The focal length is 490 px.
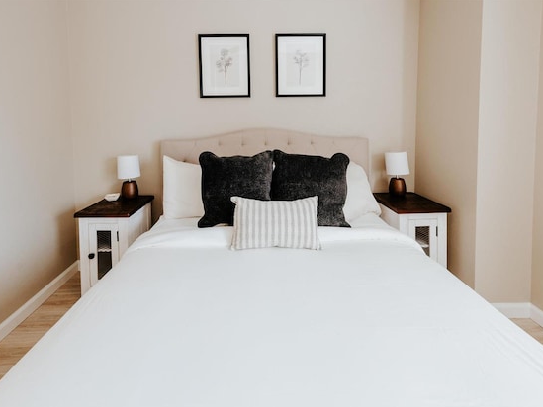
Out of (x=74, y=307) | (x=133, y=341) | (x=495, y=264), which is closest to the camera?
(x=133, y=341)

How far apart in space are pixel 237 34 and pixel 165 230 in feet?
5.61

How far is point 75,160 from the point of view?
3.89 meters

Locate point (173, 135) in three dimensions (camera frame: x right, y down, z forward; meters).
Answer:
(-0.76, -0.52, 3.83)

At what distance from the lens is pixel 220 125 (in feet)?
12.6

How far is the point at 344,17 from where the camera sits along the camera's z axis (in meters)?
3.76

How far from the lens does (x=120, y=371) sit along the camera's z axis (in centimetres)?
132

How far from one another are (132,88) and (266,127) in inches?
42.1

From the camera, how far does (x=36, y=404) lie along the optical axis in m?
1.19

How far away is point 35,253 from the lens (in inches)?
130

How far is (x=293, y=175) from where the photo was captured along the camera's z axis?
9.90 feet

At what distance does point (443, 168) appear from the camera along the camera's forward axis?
3.42m

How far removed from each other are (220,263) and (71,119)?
7.21ft

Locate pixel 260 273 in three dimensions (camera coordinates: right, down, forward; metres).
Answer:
(-0.05, 0.30, 2.14)

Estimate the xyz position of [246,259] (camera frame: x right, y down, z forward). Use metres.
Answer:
(-0.12, 0.27, 2.37)

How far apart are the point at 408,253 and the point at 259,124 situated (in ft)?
5.94

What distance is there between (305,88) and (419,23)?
3.35 feet

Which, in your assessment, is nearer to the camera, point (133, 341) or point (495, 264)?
point (133, 341)

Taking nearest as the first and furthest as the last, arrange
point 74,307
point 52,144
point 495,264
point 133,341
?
point 133,341, point 74,307, point 495,264, point 52,144

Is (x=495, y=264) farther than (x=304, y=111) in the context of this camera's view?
No

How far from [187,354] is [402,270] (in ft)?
3.67

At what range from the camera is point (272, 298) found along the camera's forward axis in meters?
1.82
